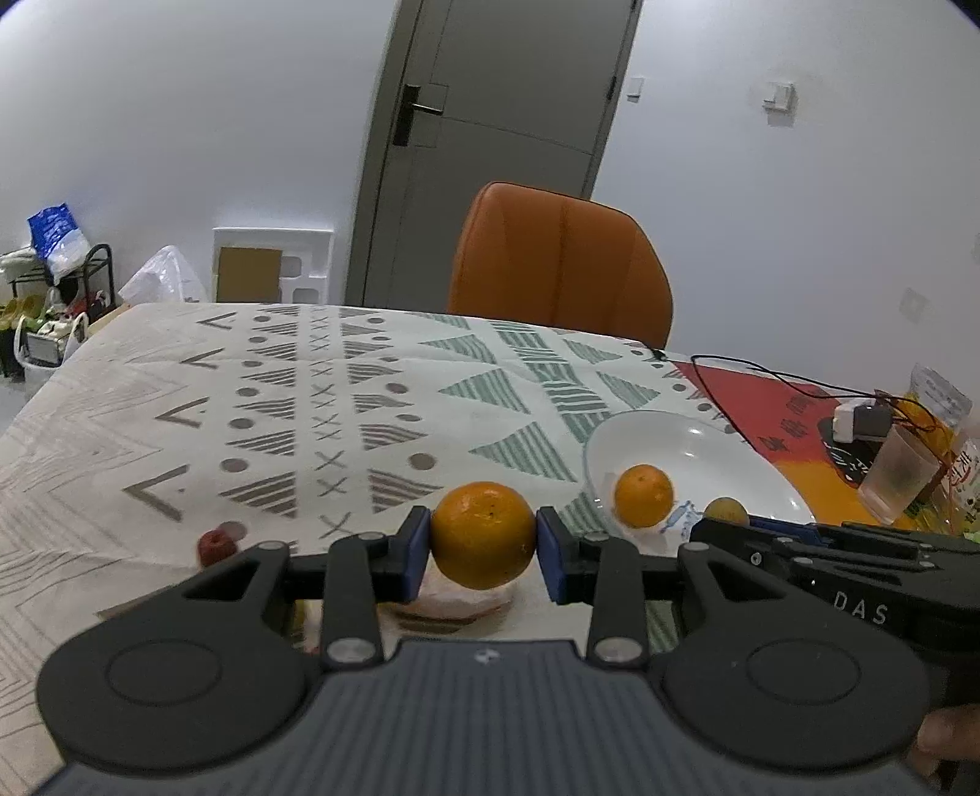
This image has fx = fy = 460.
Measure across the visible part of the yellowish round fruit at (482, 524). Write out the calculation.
True span ~ 3.4 cm
Endpoints: (482, 482), (482, 589)
Apparent span = 589 - 482 = 107 px
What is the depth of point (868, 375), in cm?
68.1
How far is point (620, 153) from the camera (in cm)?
147.5
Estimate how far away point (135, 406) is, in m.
0.28
